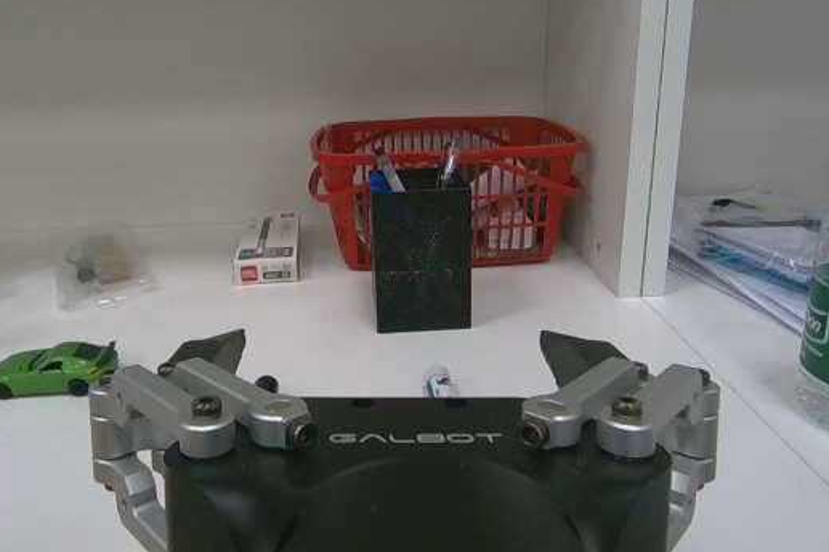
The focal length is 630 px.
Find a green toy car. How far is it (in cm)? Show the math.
Position in the image: (53, 369)
Endpoints: (50, 348), (52, 396)
Size in pixels = √((52 − 50)² + (396 − 348)²) = 48 px
True size ≈ 3.1 cm
Depth = focal length × true size ÷ size in pixels = 630 × 3.1 ÷ 48 = 40.7 cm
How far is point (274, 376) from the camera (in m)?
0.426
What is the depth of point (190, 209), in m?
0.742
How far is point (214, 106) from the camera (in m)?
0.708
